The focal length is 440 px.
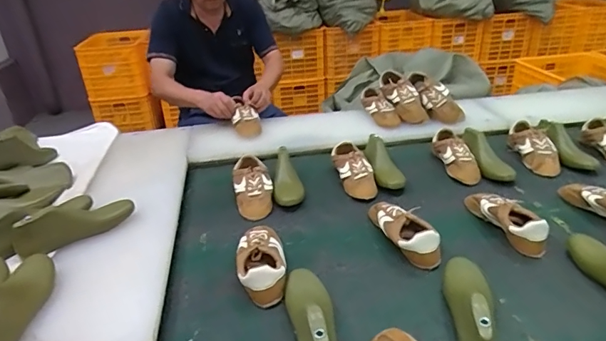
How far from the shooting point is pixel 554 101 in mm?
1676

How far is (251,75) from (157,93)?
0.43 metres

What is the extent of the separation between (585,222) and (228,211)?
0.84 metres

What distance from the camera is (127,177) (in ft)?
3.67

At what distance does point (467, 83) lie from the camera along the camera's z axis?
1.71 meters

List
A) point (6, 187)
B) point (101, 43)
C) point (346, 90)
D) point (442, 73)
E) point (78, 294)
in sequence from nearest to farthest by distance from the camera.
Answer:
1. point (78, 294)
2. point (6, 187)
3. point (442, 73)
4. point (346, 90)
5. point (101, 43)

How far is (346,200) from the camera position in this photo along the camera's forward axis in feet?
3.71

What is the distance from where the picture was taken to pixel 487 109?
1605 mm

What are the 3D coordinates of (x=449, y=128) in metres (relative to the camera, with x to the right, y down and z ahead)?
(0.461, -0.133, 1.383)

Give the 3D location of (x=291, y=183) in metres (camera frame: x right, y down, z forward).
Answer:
(-0.031, 0.034, 1.143)

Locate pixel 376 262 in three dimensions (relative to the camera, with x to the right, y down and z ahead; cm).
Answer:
(15.3, 19.1, 91.7)

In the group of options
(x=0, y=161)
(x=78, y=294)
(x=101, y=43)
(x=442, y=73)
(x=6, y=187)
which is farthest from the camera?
(x=101, y=43)

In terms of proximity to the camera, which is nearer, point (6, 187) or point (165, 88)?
point (6, 187)

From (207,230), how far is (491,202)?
2.164ft

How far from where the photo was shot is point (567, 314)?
0.76 meters

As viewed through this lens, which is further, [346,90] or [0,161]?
[346,90]

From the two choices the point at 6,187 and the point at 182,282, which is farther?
the point at 6,187

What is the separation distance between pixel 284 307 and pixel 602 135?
1098mm

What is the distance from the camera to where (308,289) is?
0.81 metres

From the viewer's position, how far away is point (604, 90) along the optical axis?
1.75m

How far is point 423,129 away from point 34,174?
110.0 cm

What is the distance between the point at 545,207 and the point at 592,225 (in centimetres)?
10.4

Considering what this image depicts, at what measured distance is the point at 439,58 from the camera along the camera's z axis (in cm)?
179.3
